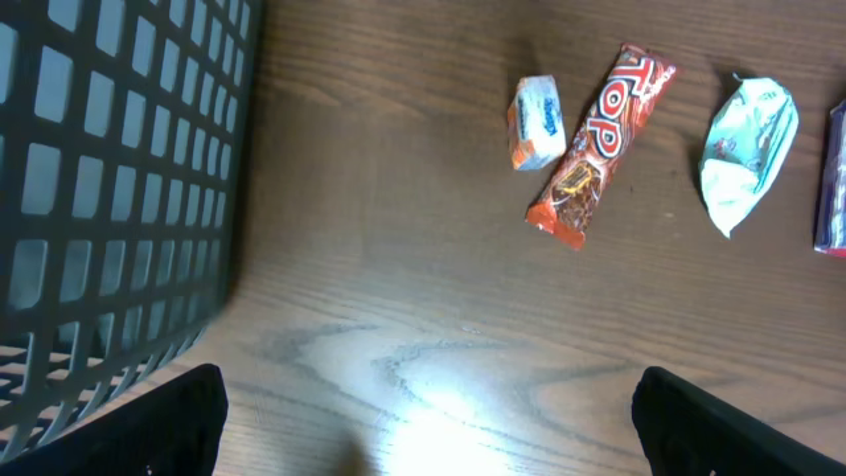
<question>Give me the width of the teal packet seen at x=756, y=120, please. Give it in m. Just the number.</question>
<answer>0.056</answer>
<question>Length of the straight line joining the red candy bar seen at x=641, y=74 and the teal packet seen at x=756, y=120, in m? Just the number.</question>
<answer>0.089</answer>
